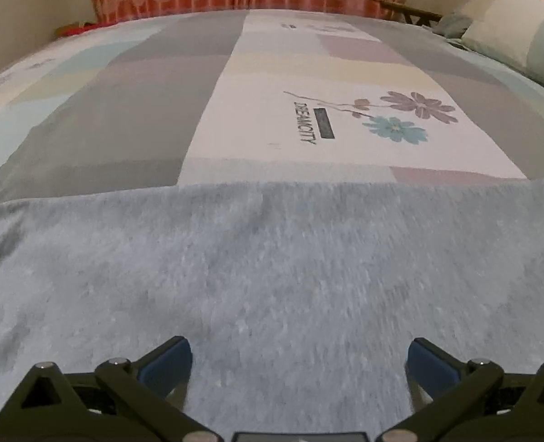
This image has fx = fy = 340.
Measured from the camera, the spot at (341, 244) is 7.7in away.
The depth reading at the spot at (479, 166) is 11.8in.
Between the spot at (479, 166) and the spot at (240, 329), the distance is 11.4in.
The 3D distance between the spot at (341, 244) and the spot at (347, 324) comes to 2.1in.
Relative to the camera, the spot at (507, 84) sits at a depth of 24.2in.
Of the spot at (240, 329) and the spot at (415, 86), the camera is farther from the spot at (415, 86).
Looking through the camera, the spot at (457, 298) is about 6.6in away.
